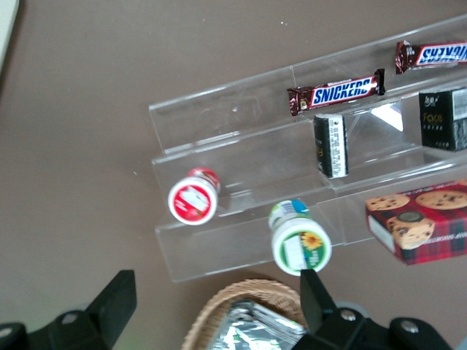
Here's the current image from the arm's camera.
[request] To the gripper's fingertips, which is closer: the green gum @ (300, 244) or the red-lidded canister @ (193, 199)?
[reply] the green gum
[request] If I jog the gripper right, will it be heading toward the cookie box @ (423, 219)? (yes/no)
[reply] yes
